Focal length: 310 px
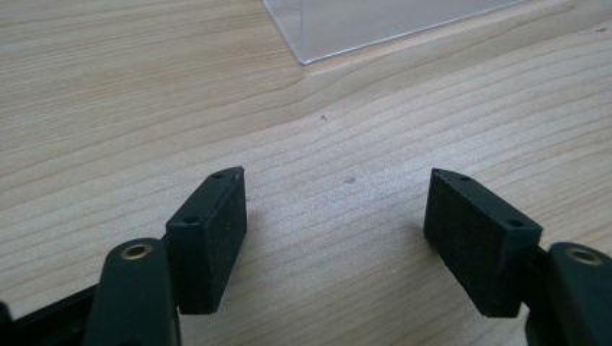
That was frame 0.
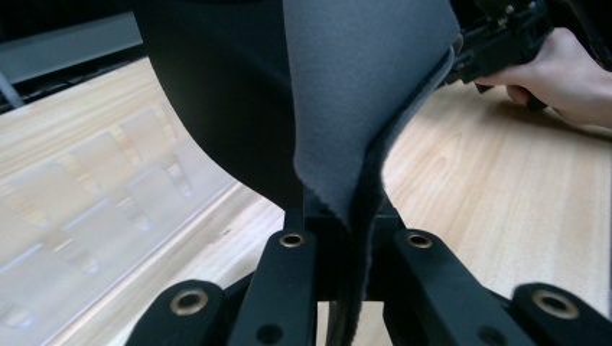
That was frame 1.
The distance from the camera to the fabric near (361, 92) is 2.7 in.
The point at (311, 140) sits 2.8 in from the camera.
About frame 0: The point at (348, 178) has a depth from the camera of 5.6 in.
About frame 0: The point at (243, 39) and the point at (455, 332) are 6.9 in apart.
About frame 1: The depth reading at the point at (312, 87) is 2.7 in.
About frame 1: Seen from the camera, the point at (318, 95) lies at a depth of 2.7 in.
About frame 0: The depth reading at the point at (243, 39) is 7.0 in.
